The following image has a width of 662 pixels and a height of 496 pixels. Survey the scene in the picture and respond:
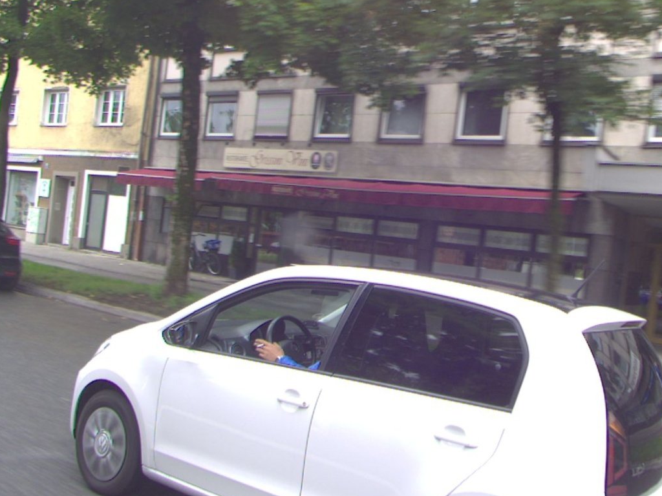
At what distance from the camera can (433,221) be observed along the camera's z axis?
15.9 m

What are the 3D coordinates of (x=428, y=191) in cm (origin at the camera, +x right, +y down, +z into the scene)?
(238, -131, 1517)

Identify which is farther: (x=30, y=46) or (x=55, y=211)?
(x=55, y=211)

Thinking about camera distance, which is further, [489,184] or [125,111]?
[125,111]

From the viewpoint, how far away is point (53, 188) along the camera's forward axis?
2666 cm

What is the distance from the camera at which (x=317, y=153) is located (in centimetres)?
1843

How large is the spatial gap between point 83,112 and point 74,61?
11.0 meters

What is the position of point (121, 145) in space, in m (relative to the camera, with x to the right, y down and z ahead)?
(-7.25, -3.47, 24.18)

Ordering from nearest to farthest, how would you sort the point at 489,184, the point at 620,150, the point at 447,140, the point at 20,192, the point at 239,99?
the point at 620,150, the point at 489,184, the point at 447,140, the point at 239,99, the point at 20,192

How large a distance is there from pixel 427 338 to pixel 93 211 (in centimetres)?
2471

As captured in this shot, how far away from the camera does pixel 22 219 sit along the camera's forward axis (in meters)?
28.6

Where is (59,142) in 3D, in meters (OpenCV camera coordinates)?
(-10.21, -3.89, 26.67)

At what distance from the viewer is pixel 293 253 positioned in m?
18.6

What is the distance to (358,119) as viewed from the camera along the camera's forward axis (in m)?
17.6

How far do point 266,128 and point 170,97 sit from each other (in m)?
4.49

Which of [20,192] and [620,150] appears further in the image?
[20,192]

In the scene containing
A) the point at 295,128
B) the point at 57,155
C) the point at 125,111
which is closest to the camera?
the point at 295,128

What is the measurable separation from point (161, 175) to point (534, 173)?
11.7m

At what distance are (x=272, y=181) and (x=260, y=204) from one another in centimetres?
179

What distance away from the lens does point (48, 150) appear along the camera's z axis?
2701 cm

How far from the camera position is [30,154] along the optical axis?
91.5 feet

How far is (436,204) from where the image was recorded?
14.8 m

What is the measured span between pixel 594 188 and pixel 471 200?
296 cm
